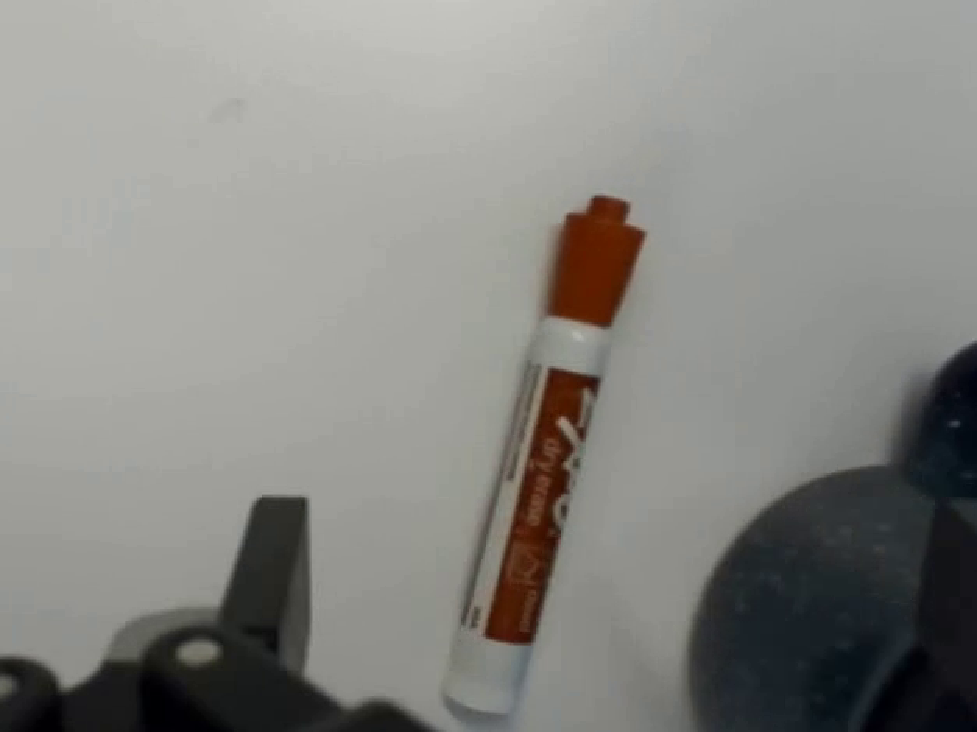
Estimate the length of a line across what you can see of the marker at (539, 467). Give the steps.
Real span ≈ 12.6 cm
Edges: (475, 708), (612, 199)
Apparent span = sqrt((612 - 475)^2 + (708 - 199)^2) = 527 px
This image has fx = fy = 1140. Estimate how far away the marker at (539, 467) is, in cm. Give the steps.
Depth = focal length * real span / apparent span = 1140 * 12.6 / 527 = 27.3 cm
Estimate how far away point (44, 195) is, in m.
0.25
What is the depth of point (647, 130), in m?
0.27
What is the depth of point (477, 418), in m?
0.27
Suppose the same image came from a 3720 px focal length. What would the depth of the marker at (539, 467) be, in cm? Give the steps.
Depth = focal length * real span / apparent span = 3720 * 12.6 / 527 = 88.9 cm
